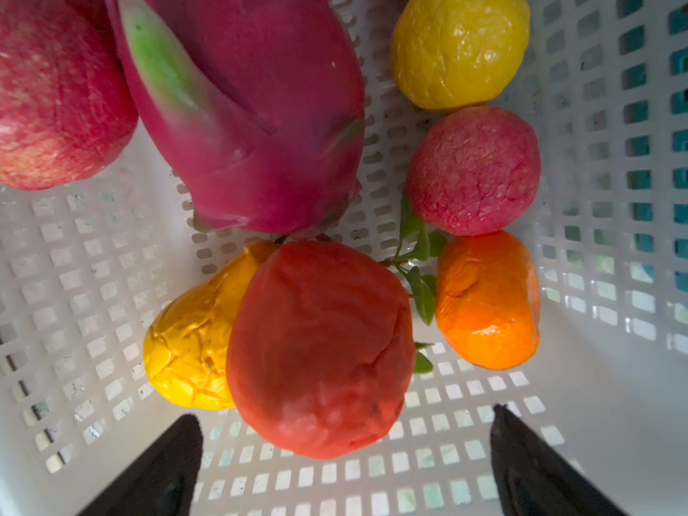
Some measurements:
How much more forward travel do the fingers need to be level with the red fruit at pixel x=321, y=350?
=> 0.011 metres
